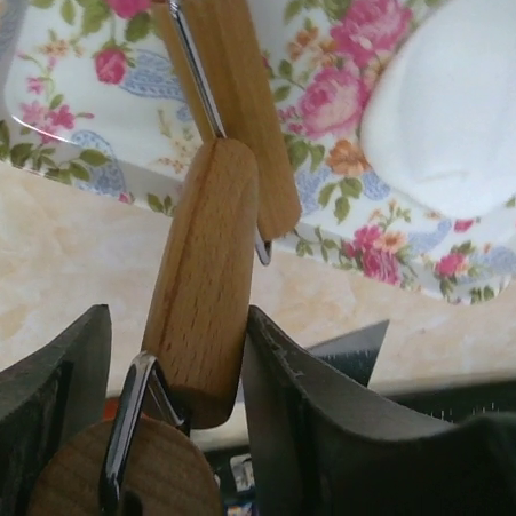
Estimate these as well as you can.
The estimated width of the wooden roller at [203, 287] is 2.5 cm.
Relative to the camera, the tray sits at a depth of 19.7 cm.
